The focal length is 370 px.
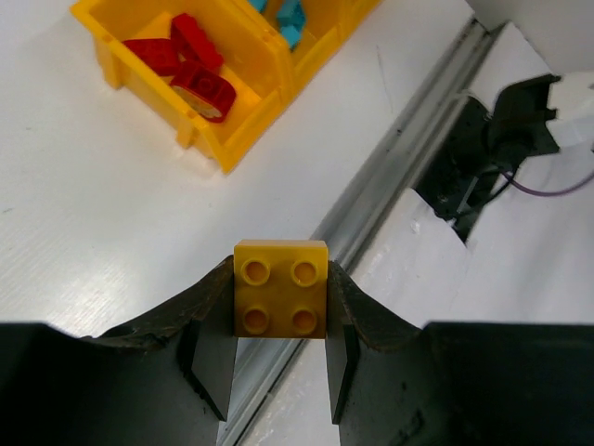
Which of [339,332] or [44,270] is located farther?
[44,270]

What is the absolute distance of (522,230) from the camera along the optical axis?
57.4 centimetres

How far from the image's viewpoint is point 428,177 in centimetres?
49.7

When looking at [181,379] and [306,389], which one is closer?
[181,379]

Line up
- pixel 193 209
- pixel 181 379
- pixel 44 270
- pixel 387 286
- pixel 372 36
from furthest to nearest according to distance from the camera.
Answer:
pixel 372 36 > pixel 387 286 > pixel 193 209 > pixel 44 270 > pixel 181 379

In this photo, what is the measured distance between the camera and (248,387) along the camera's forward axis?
0.383 meters

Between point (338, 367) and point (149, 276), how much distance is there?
11.82 inches

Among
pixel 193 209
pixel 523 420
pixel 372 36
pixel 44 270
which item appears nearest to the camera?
pixel 523 420

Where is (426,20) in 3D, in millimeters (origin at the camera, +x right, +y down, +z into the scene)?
(200, -317, 558)

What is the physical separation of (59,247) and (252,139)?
0.210 metres

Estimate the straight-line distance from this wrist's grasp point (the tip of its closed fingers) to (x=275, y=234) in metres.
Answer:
0.262

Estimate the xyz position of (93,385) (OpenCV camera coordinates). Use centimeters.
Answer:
(-2.7, 2.1, 4.8)

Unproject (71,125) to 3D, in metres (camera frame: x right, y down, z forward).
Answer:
(-0.217, -0.096, 0.346)

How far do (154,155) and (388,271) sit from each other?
0.996 feet

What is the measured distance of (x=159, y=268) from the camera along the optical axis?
35.8 centimetres

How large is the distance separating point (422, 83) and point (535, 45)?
271mm

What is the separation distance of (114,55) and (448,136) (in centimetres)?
42.9

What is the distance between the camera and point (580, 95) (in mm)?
363

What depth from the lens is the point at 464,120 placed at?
1.752ft

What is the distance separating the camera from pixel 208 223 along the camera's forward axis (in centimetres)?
38.3

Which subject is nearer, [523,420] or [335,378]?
[523,420]

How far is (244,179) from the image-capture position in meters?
0.406

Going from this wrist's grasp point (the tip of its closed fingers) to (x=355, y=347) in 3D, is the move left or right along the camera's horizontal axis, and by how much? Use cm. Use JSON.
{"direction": "right", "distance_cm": 1.7}

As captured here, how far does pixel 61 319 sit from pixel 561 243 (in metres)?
0.713

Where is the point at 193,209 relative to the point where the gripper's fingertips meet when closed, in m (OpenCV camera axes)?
(-0.102, -0.034, 0.230)

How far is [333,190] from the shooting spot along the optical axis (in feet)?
1.476

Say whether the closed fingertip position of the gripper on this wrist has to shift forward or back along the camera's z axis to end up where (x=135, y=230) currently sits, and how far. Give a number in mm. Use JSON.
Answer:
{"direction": "forward", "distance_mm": 205}
